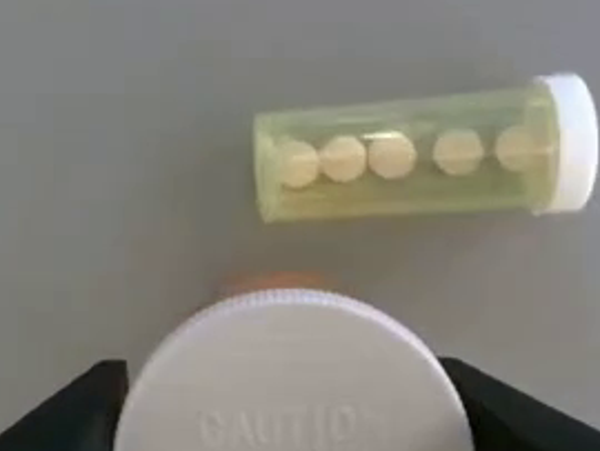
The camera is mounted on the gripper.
- From this view, does the yellow-green bottle appear wider than 1 centimetre?
A: Yes B: No
- A: Yes
- What should the robot do to move the white cap located at (x=578, y=143) to where the yellow-green bottle located at (x=490, y=149) is? Give the distances along the camera's left/right, up/down and forward/back.
- 1.5 centimetres to the left, 0.1 centimetres down, 0.2 centimetres forward
